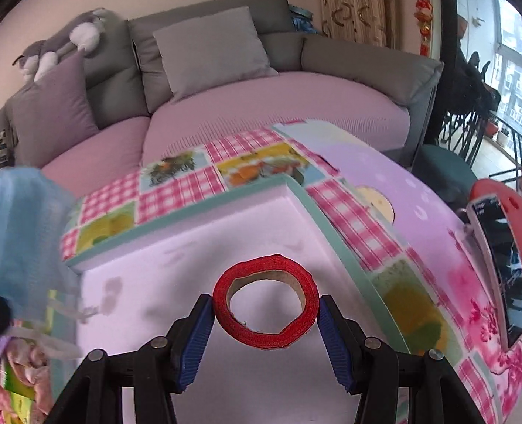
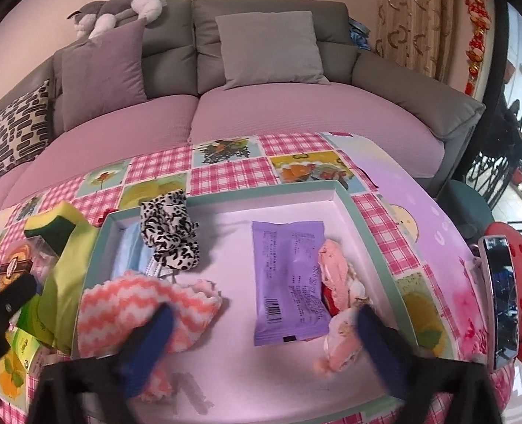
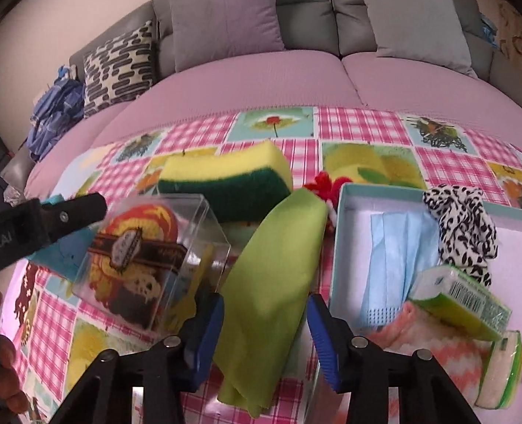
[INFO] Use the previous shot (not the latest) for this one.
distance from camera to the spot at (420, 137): 56.3 cm
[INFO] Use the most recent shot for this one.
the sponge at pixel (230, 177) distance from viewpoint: 14.5 cm
